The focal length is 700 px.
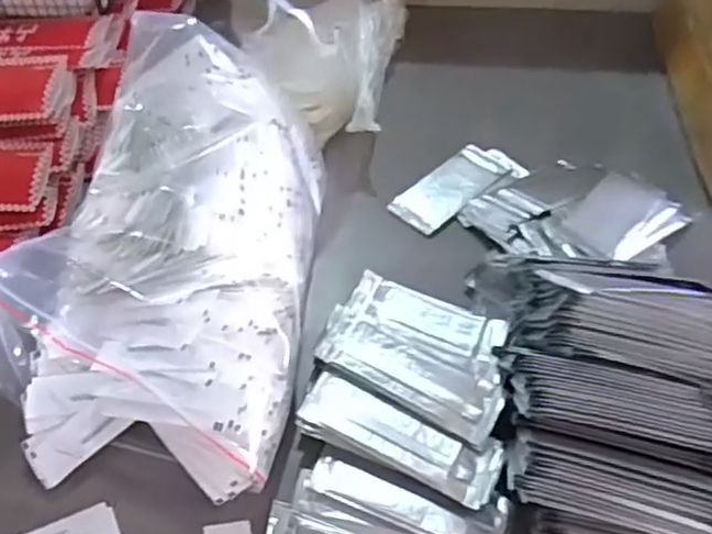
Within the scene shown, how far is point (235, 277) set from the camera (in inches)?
19.59

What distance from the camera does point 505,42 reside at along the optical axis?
2.691ft

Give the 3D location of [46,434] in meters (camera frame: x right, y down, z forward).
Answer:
(-0.222, 0.121, 0.473)

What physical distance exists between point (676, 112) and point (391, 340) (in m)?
0.425

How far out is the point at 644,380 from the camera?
18.45 inches

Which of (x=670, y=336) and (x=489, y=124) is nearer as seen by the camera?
(x=670, y=336)

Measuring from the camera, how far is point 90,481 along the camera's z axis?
46.9 centimetres

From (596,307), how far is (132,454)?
1.051 ft

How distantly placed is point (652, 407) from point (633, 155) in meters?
0.327

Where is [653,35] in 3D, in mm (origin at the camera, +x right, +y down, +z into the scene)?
(300, -244, 814)

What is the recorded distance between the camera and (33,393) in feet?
1.570

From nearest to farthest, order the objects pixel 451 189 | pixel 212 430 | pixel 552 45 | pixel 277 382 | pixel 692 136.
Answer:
pixel 212 430 < pixel 277 382 < pixel 451 189 < pixel 692 136 < pixel 552 45

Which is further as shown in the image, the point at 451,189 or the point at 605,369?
the point at 451,189

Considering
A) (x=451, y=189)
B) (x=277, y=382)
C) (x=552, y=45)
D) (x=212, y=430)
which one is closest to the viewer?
(x=212, y=430)

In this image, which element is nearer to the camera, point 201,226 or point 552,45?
point 201,226

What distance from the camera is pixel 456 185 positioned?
0.674 metres

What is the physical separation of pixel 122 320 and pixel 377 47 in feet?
1.332

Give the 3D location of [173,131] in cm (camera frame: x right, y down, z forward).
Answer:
(-14.9, -11.0, 54.9)

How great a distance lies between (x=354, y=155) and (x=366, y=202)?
6.8cm

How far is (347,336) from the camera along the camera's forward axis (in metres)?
0.516

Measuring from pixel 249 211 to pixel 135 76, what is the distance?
0.176 m

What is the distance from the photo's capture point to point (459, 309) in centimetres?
59.0

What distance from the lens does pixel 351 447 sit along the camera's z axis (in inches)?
18.82
